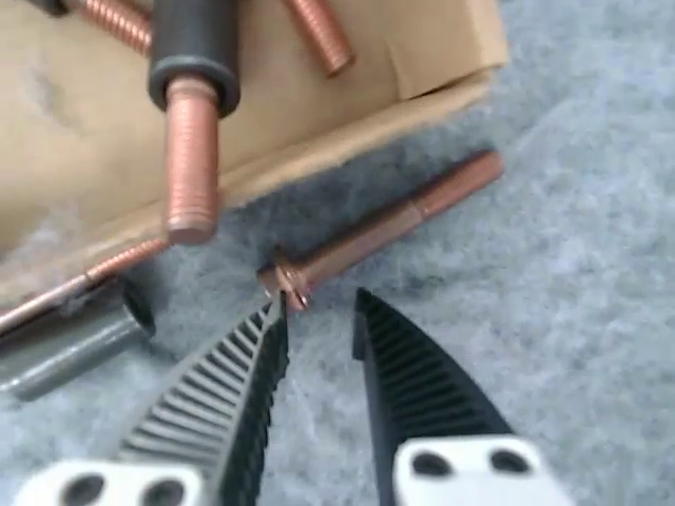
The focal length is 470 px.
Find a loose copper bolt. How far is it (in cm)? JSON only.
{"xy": [380, 226], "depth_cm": 12.7}
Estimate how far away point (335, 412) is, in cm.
13.9
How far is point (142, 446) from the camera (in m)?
0.079
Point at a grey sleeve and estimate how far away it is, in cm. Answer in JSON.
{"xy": [63, 337], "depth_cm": 11.2}
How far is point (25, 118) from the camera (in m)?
0.114
